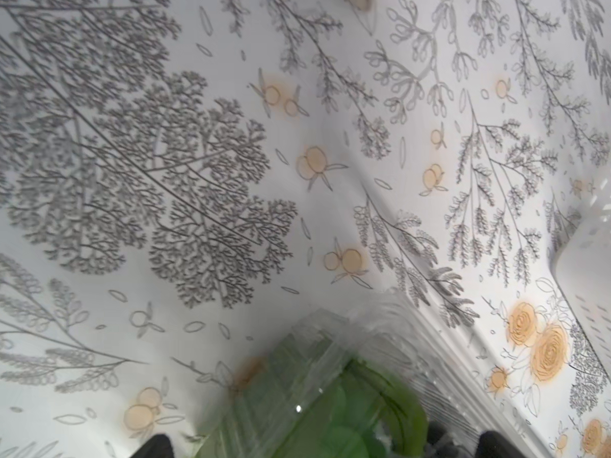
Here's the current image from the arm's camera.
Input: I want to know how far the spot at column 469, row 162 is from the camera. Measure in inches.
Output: The z-distance from the camera to the spot at column 469, row 162 is 7.6 in.
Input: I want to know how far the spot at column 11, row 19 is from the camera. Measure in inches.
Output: The z-distance from the camera to the spot at column 11, row 19 is 4.5 in.
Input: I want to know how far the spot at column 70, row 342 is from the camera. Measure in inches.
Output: The z-distance from the camera to the spot at column 70, row 342 is 4.9 in.
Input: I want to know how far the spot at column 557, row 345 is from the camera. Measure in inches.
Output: The z-distance from the camera to the spot at column 557, row 345 is 9.3 in.
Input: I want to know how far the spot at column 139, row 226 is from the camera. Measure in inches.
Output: The z-distance from the camera to the spot at column 139, row 226 is 5.1 in.
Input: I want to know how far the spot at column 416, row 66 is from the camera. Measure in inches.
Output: The z-distance from the camera to the spot at column 416, row 66 is 6.9 in.
